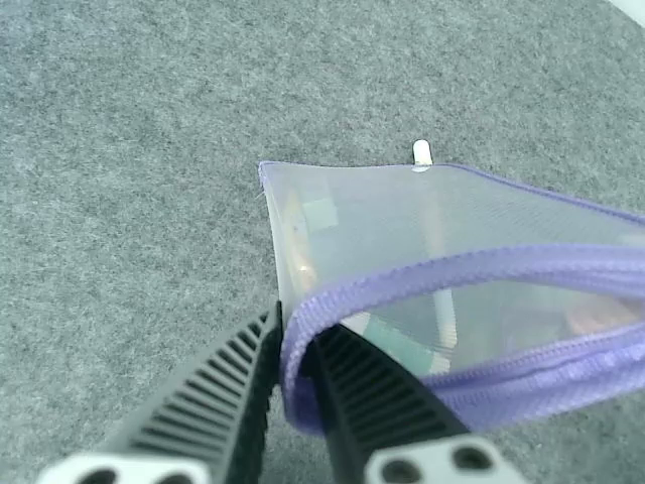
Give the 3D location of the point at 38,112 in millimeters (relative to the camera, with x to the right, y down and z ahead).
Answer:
(-170, -79, 275)

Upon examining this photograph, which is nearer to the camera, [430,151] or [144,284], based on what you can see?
[144,284]

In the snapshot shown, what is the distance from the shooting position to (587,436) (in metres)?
0.32

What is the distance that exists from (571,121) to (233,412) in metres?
0.38

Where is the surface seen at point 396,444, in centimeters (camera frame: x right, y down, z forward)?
(1.4, 3.6, 8.2)

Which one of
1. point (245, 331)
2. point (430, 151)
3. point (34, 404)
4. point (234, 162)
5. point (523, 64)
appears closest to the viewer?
point (245, 331)

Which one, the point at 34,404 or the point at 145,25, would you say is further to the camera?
the point at 145,25

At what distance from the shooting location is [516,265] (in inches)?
4.21

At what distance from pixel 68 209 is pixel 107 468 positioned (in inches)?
9.25

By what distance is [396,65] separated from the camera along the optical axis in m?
0.34

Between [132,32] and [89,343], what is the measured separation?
197 mm

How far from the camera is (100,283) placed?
0.27m

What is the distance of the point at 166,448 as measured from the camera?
0.08 metres

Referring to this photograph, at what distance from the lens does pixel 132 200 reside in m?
0.28

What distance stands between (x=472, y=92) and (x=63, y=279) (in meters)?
0.31

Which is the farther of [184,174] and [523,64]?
[523,64]

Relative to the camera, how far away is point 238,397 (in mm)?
94

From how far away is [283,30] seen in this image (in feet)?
1.06

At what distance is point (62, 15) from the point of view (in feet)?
0.95

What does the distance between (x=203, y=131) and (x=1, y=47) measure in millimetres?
129

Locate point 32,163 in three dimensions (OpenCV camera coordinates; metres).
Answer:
(-0.170, -0.046, 0.269)

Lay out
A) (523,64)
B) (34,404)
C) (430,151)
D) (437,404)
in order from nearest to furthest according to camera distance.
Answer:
(437,404)
(34,404)
(430,151)
(523,64)
